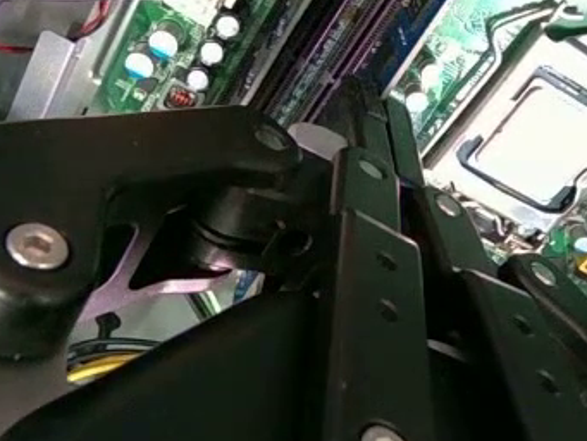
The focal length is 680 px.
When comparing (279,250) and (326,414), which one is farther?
(279,250)

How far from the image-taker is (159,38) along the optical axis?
18.1 centimetres

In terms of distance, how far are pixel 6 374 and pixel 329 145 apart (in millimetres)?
81

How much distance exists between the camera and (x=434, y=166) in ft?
0.661

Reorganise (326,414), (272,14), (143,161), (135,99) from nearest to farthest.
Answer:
1. (326,414)
2. (143,161)
3. (272,14)
4. (135,99)

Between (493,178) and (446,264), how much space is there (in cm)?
9.9

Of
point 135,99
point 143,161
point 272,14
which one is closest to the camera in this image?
point 143,161

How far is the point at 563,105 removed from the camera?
0.187 metres

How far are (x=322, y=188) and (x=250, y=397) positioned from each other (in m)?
0.054

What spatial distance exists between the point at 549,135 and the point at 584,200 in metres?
0.027

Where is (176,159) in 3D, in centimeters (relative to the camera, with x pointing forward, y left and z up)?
(10.1, 1.7, 0.9)

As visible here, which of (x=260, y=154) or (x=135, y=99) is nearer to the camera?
(x=260, y=154)

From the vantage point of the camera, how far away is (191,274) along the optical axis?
0.117 meters

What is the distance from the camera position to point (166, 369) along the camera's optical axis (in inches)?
2.90

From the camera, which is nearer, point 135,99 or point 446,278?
point 446,278

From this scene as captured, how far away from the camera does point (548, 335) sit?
0.098 m

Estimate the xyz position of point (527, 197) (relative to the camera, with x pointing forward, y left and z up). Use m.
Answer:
(0.206, -0.071, 0.007)

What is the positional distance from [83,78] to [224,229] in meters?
0.113

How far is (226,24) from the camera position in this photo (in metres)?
0.173

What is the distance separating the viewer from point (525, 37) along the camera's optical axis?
180 millimetres

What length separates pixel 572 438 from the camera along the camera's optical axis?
0.080 m

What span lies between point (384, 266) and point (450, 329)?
0.053 feet

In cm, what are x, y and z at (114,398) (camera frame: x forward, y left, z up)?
(6.8, 1.7, -1.7)
